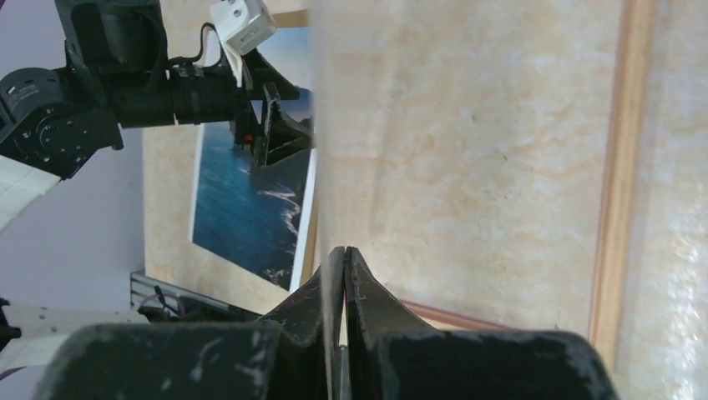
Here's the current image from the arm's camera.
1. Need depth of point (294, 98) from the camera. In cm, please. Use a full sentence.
Along the camera's viewing axis, point (294, 98) is 48 cm out.
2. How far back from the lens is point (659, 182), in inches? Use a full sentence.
Point (659, 182) is at a depth of 12 in.
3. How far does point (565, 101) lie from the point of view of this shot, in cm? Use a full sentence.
In this image, the depth of point (565, 101) is roughly 35 cm.
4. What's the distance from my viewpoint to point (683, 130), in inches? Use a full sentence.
The camera is separated from point (683, 130) by 12 in.
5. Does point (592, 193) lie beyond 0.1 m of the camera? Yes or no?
Yes
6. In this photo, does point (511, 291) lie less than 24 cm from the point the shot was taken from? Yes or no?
No
